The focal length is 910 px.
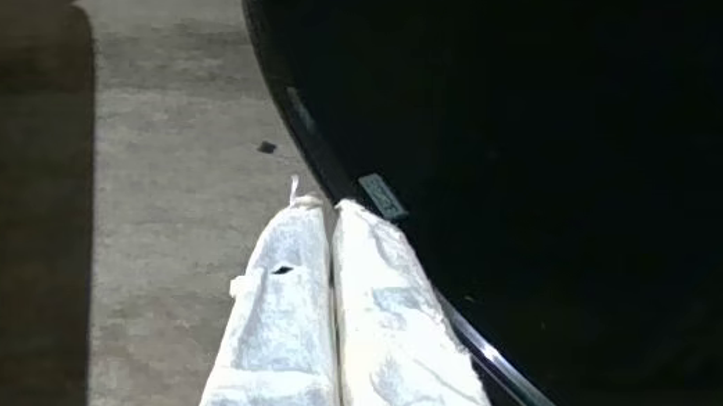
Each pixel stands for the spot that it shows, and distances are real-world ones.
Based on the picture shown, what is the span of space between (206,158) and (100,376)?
0.286 m

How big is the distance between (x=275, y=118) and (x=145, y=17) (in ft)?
0.751

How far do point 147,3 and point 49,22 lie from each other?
4.95 inches

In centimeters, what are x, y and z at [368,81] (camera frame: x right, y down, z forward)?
(0.1, -6.0, 45.5)

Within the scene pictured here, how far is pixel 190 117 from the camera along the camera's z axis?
3.316ft

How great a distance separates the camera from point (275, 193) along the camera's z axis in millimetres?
959

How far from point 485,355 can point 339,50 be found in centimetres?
18.8

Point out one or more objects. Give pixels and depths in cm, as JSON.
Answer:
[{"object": "floor", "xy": [157, 128], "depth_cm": 99.0}]

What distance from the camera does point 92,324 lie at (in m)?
0.819

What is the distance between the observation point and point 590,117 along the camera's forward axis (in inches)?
18.33

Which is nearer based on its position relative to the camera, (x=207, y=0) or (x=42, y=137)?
(x=42, y=137)

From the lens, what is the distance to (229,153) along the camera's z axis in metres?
0.984

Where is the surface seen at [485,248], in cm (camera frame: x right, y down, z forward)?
(5.2, 2.1, 39.8)

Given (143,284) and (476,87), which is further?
(143,284)

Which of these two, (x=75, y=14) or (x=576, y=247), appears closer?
(x=576, y=247)

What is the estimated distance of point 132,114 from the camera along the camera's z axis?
0.999 m

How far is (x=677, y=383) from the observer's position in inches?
14.54

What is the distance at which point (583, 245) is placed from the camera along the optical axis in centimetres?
40.9
